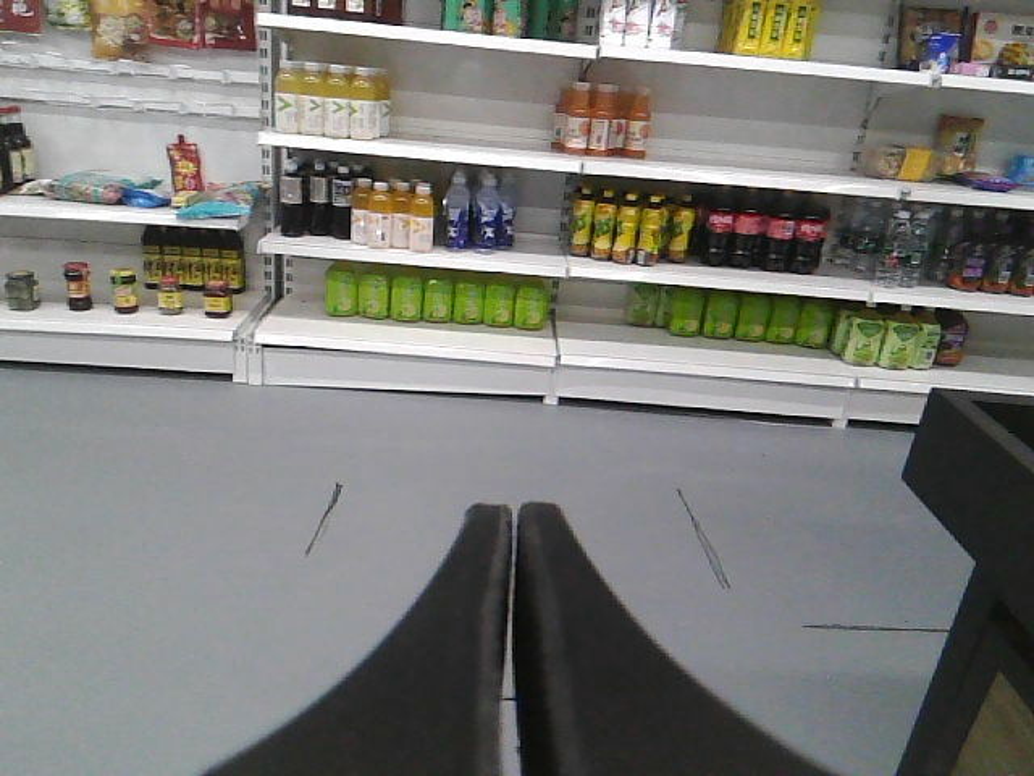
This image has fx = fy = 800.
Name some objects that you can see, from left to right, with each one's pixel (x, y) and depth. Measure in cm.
1. white metal shelf: [34, 207], 224.2 cm
2. small glass jar: [76, 274], 238.0 cm
3. small glass jar: [123, 280], 239.7 cm
4. small glass jar: [170, 295], 244.9 cm
5. small glass jar: [217, 293], 245.3 cm
6. yellow bottle: [288, 80], 219.9 cm
7. white metal shelf: [299, 319], 253.2 cm
8. yellow bottle: [312, 88], 220.8 cm
9. yellow bottle: [336, 84], 220.8 cm
10. yellow bottle: [362, 188], 233.4 cm
11. yellow bottle: [365, 107], 223.0 cm
12. yellow bottle: [377, 231], 235.2 cm
13. yellow bottle: [401, 196], 232.5 cm
14. yellow bottle: [422, 204], 231.7 cm
15. white metal shelf: [540, 256], 245.6 cm
16. orange juice bottle: [577, 120], 234.4 cm
17. orange juice bottle: [605, 110], 234.2 cm
18. orange juice bottle: [638, 118], 238.0 cm

